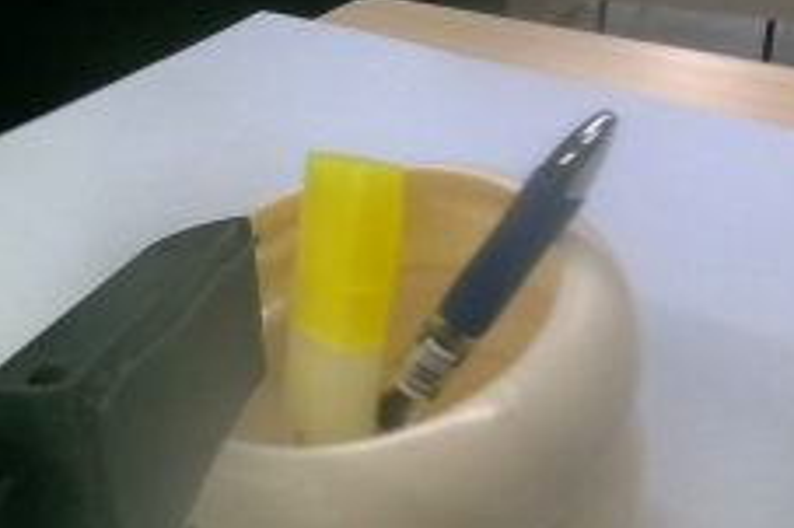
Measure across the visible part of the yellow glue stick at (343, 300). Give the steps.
Real size ≈ 2.2 cm
Edges: (292, 294), (393, 307)
Size in the image = sqrt((393 - 292)^2 + (307 - 294)^2) = 102 px
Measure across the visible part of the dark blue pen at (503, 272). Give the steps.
Real size ≈ 1.1 cm
Edges: (476, 252), (521, 286)
Size in the image = sqrt((521 - 476)^2 + (286 - 252)^2) = 56 px
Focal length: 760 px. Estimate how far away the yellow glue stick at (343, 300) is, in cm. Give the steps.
Distance = focal length * real size / size in the image = 760 * 2.2 / 102 = 16.4 cm
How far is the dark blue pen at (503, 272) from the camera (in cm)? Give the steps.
Distance = focal length * real size / size in the image = 760 * 1.1 / 56 = 14.9 cm
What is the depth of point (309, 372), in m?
0.163
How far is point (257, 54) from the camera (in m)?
0.496
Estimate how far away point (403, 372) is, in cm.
16.4
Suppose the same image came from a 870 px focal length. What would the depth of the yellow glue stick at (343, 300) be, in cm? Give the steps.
Distance = focal length * real size / size in the image = 870 * 2.2 / 102 = 18.8 cm
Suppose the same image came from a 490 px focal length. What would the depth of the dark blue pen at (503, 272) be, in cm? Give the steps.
Distance = focal length * real size / size in the image = 490 * 1.1 / 56 = 9.6 cm
